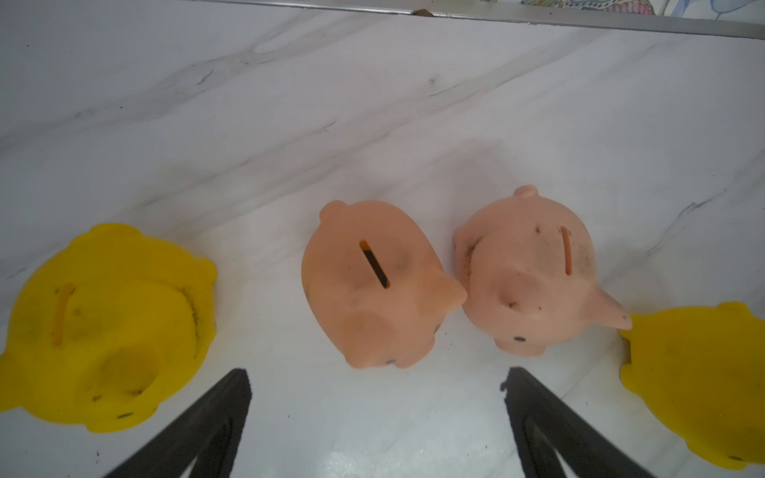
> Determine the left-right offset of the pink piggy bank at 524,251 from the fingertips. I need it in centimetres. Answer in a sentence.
Relative to the jaws, the side-to-side position of the pink piggy bank at 524,251 is 9.8 cm to the right.
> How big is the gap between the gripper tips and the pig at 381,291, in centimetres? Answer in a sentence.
The gap from the gripper tips to the pig at 381,291 is around 6.4 cm.
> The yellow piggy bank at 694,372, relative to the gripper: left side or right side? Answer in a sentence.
To reach the yellow piggy bank at 694,372, the hand has to go right.
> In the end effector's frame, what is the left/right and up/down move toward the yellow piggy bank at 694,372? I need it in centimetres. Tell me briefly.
Go 25.0 cm to the right and 10.0 cm down.
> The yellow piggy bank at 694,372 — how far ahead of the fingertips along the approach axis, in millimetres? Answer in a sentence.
Along the gripper's pointing direction, the yellow piggy bank at 694,372 lies ahead of the fingertips by 80 mm.
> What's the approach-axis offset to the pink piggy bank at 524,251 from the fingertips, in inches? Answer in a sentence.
The fingertips would come level with the pink piggy bank at 524,251 after a forward move of 3.7 in.
